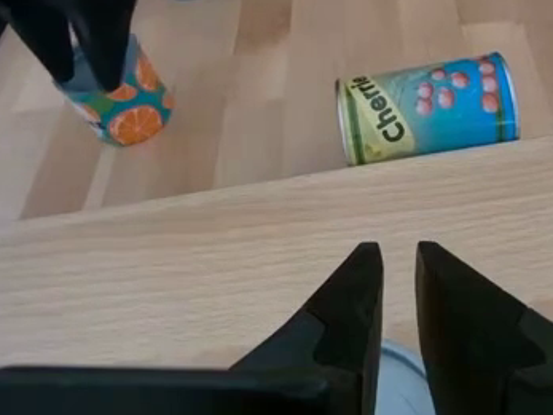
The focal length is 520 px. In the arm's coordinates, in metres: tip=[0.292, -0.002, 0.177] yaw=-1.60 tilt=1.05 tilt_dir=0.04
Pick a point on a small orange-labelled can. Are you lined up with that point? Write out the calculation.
Small orange-labelled can: pixel (133, 110)
Spot straight below the gripper: (407, 387)
Gap right in the image ≈ -0.182 m
Gap up in the image ≈ 0.217 m
Image right, in the arm's axes = (cos(yaw), sin(yaw)) = (cos(-1.60), sin(-1.60)) = (-0.029, -1.000)
Image up, in the arm's axes = (-sin(yaw), cos(yaw)) = (1.000, -0.029)
Move = gap right × image right + gap up × image up = -0.182 × (-0.029, -1.000) + 0.217 × (1.000, -0.029) = (0.222, 0.176) m
Target = tip + move = (0.292, -0.002) + (0.222, 0.176) = (0.514, 0.174) m
Distance to move = √(0.222² + 0.176²) = 0.283 m
Lined up (within 0.02 m)? 0.283 ≥ 0.02, so no
